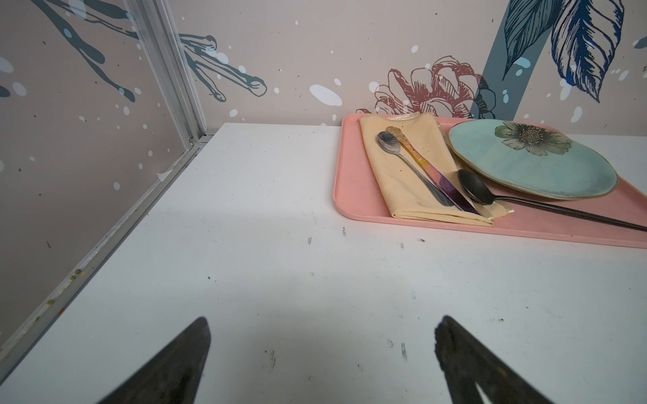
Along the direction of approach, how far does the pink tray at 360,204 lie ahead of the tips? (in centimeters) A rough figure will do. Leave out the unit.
19
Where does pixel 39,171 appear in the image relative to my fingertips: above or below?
above
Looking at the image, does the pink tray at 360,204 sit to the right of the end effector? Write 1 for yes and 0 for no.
1
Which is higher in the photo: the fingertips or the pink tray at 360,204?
the pink tray at 360,204
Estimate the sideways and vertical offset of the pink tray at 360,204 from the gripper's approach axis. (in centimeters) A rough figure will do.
right 5 / down 5
